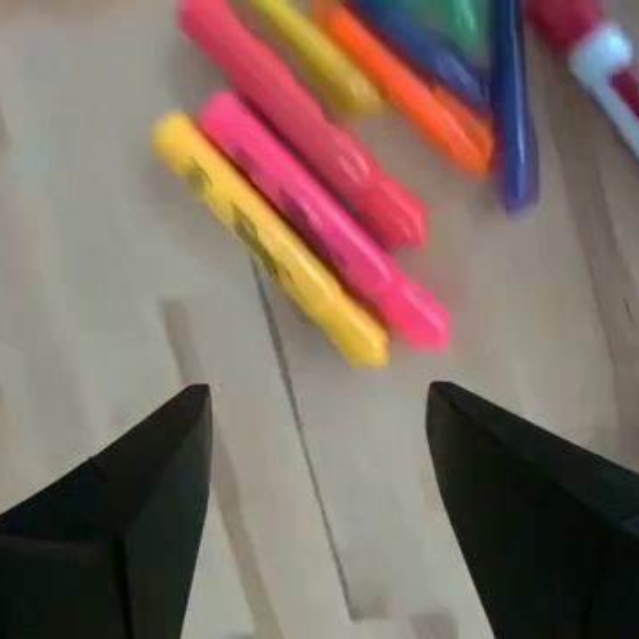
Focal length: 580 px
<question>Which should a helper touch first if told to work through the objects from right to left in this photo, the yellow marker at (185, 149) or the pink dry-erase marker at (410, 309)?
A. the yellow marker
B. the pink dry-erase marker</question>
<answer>B.</answer>
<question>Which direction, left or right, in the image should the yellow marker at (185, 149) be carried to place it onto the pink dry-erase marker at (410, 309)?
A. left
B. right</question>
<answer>B.</answer>
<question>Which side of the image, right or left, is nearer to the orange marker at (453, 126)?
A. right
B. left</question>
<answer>A.</answer>
